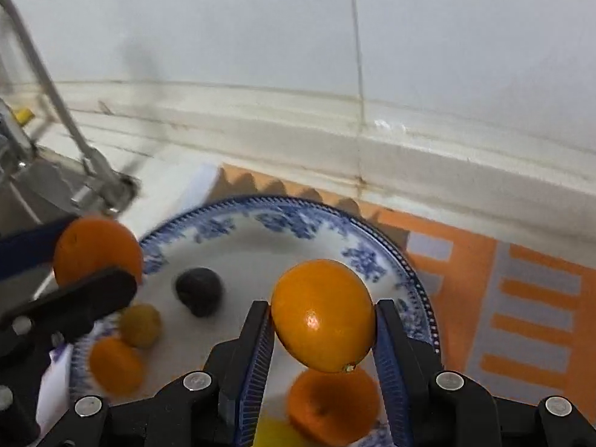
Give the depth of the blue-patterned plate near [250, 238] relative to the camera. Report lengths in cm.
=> Looks like 24.2 cm.
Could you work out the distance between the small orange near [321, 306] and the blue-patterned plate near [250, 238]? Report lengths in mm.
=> Somewhere around 145 mm.
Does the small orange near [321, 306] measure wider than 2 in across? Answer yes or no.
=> No
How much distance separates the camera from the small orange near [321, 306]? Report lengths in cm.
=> Around 10.6 cm.
